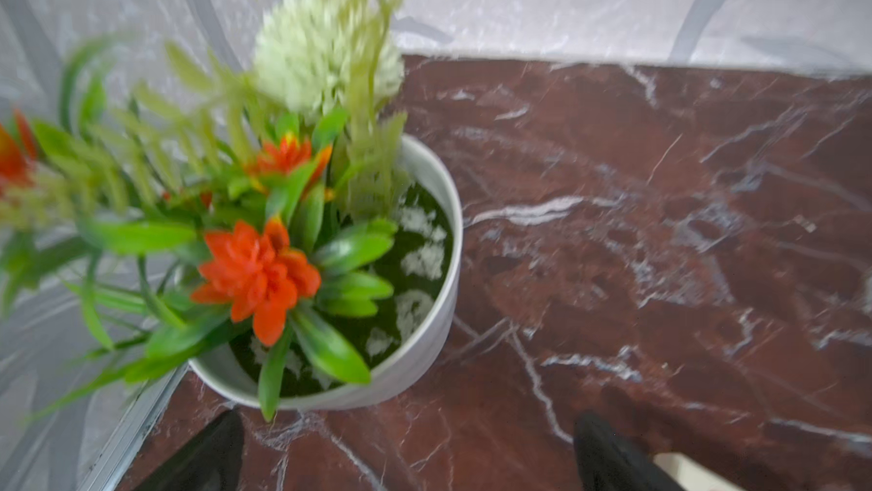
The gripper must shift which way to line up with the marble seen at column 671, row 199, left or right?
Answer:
Right
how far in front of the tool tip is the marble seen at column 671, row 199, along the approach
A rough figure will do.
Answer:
17 cm
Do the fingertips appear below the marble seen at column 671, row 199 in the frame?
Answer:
Yes
